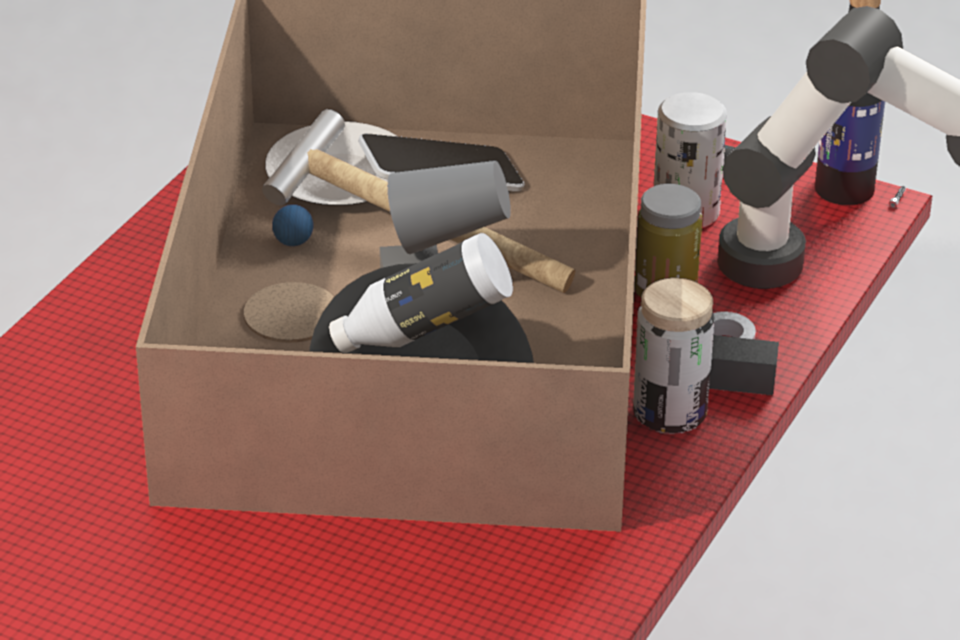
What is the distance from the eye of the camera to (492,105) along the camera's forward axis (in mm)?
2714

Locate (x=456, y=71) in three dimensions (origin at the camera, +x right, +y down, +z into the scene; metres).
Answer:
(-0.024, -0.249, 2.693)

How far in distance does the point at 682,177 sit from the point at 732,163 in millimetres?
104

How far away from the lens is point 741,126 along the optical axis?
4.10 meters

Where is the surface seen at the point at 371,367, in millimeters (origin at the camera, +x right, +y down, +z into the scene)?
(-88, 38, 2169)

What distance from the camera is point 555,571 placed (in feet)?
7.27

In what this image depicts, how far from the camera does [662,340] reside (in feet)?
7.52

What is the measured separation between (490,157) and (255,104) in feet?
0.83

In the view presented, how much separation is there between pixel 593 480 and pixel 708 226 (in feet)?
1.53

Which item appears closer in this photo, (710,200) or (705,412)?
(705,412)

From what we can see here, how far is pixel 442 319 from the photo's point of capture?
2.29m

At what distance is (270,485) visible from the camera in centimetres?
225.3

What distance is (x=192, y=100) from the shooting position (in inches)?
163.12

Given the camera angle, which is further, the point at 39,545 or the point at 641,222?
the point at 641,222

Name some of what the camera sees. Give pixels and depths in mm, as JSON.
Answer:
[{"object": "hammer", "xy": [377, 194], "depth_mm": 2553}, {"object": "coaster", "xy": [286, 311], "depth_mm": 2485}]

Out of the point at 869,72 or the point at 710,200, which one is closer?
the point at 869,72

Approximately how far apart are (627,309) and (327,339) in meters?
0.28

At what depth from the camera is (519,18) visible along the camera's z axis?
104.35 inches
